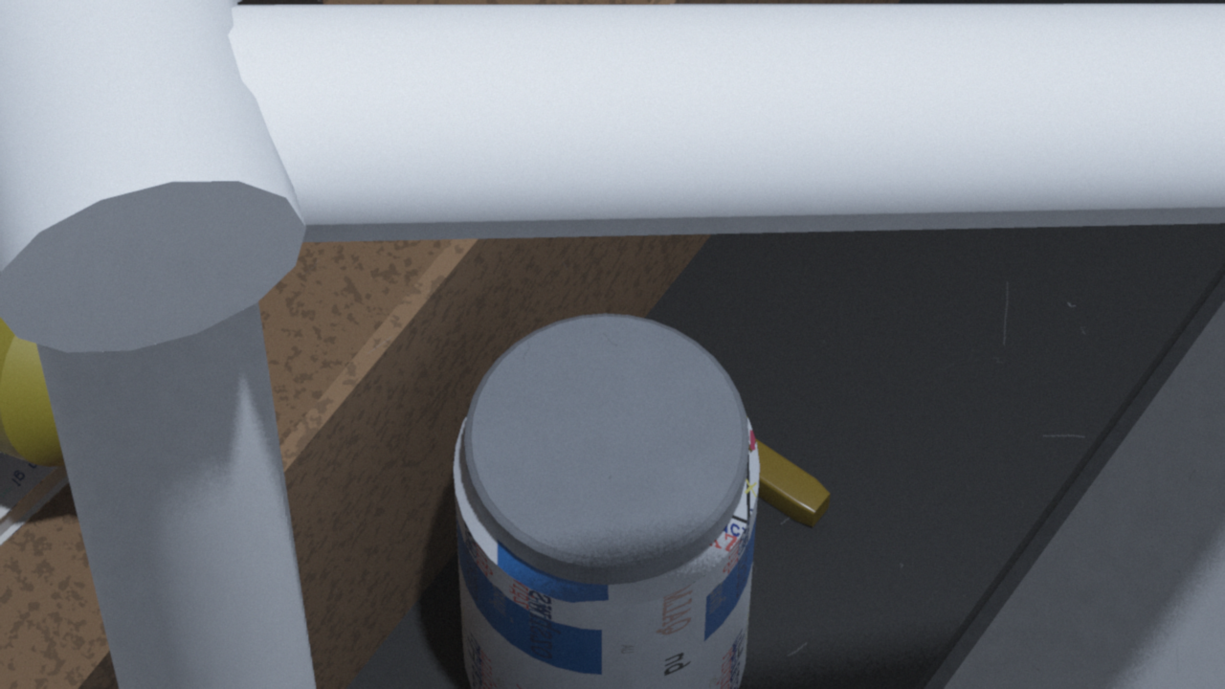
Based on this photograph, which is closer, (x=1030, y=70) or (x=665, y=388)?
(x=1030, y=70)

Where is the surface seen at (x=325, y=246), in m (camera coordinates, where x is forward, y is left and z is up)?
(1.487, 0.090, 0.031)

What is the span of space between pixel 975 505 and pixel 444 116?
57.8cm

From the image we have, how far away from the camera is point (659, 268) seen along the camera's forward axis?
4.802 ft

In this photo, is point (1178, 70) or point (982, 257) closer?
point (1178, 70)

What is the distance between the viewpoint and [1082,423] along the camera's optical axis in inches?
57.56

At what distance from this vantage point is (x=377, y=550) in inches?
53.99

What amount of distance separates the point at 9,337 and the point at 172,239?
49.5 centimetres

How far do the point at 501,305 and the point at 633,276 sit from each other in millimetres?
104

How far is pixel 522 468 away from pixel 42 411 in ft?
0.510

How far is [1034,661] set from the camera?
223.6 cm

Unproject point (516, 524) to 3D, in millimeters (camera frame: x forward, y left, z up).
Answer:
(1285, 26, -49)

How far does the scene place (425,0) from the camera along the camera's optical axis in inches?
60.22

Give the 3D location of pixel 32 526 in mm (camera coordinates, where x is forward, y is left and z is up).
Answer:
(1440, 177, -56)

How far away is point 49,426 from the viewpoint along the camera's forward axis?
136.3 centimetres

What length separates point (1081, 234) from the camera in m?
1.493

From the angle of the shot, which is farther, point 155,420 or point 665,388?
point 665,388

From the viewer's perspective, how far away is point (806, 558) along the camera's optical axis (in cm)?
144.0

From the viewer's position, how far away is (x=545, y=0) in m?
1.530

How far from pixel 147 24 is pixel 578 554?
1.412 ft

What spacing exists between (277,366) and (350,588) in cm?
12.0

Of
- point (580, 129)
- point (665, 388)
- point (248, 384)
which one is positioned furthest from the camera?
point (665, 388)

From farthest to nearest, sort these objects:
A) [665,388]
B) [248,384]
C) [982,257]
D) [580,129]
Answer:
[982,257] > [665,388] > [248,384] > [580,129]
